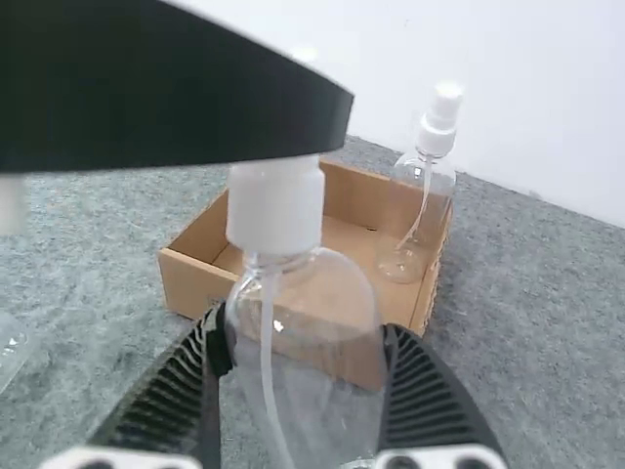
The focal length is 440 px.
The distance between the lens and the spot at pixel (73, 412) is 24 centimetres.
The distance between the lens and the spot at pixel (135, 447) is 7 centimetres.
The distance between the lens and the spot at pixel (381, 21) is 44 centimetres.
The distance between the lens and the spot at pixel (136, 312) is 29 centimetres.
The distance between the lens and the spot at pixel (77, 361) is 26 centimetres.
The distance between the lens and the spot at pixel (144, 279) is 31 centimetres.
